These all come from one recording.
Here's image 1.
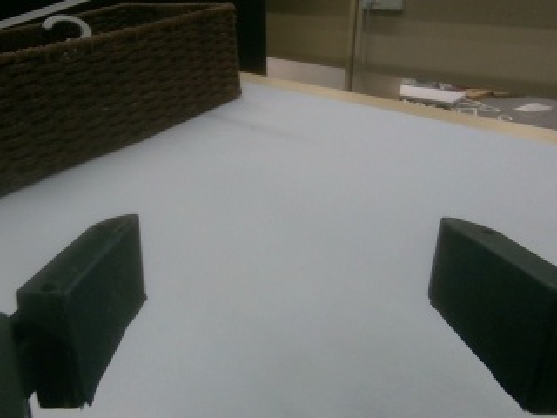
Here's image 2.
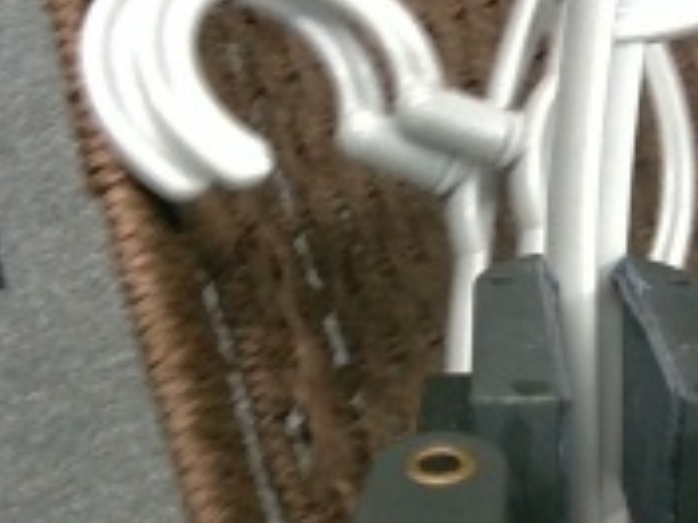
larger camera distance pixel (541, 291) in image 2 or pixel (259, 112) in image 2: pixel (259, 112) in image 2
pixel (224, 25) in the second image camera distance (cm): 30.4
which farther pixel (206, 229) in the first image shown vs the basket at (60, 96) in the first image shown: basket at (60, 96) in the first image shown
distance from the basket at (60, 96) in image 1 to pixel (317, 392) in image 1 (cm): 36.0
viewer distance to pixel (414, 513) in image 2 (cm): 6.5
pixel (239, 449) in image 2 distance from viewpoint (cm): 16.6
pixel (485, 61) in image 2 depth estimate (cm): 28.2
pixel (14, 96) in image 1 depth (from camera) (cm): 33.5
